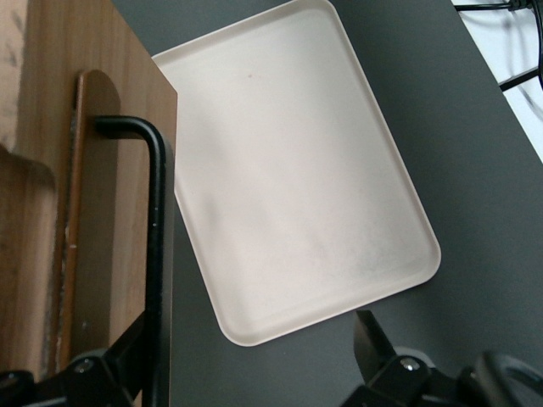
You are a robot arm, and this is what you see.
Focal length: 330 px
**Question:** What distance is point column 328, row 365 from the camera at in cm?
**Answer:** Close to 37.5 cm.

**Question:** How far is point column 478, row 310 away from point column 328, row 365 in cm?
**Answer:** About 18.4 cm.

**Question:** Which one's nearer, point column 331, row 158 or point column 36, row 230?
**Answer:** That would be point column 36, row 230.

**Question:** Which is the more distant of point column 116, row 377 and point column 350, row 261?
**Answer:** Point column 350, row 261 is farther.

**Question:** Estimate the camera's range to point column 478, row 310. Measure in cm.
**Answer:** That's 37.2 cm.

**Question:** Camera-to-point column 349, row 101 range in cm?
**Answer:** Depth: 40.8 cm.

